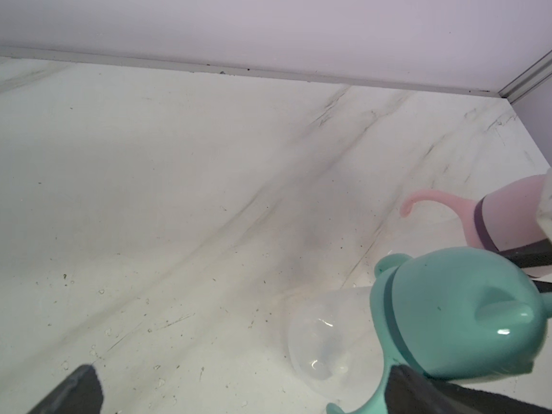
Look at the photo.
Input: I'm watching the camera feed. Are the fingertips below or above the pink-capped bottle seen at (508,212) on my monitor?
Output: below
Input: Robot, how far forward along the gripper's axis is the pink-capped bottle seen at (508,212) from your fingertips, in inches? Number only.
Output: 5.8
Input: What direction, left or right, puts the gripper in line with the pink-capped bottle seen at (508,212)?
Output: right
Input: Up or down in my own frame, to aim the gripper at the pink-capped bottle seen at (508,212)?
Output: down
